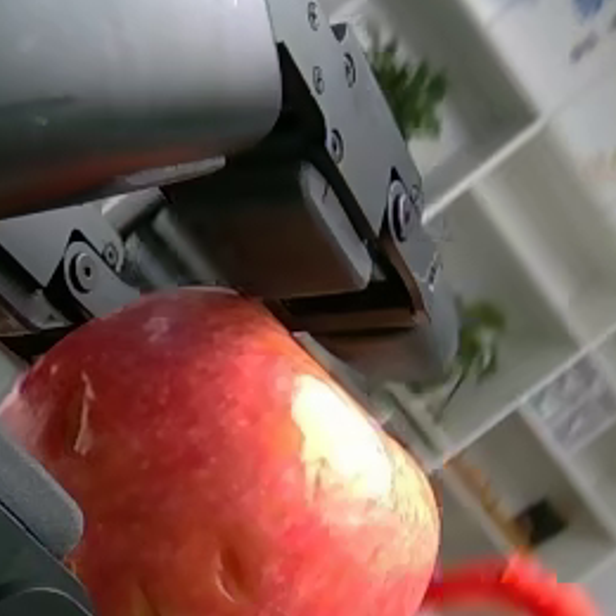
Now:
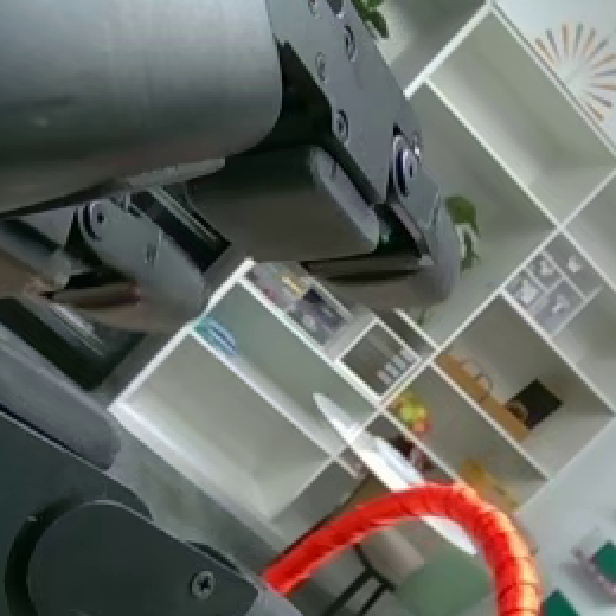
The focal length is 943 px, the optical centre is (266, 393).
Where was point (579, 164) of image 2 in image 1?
[614, 288]
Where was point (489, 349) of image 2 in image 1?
[501, 460]
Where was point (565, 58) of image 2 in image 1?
[612, 182]
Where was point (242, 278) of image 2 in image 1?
hidden
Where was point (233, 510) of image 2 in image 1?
hidden
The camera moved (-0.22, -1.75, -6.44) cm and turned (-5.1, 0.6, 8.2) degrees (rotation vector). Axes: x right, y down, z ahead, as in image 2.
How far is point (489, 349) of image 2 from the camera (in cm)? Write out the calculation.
In image 1: (501, 460)
Lens distortion: small
With the camera's turn undone = (501, 460) rotated by (5.1, -0.6, -8.2) degrees = (492, 343)
Parallax in y = 343 - 349 = -6 px, too small to triangulate
Estimated depth ≈ 410.2 cm
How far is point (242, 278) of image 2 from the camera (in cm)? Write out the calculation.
In image 1: hidden, so can't triangulate
Estimated depth ≈ 372.4 cm
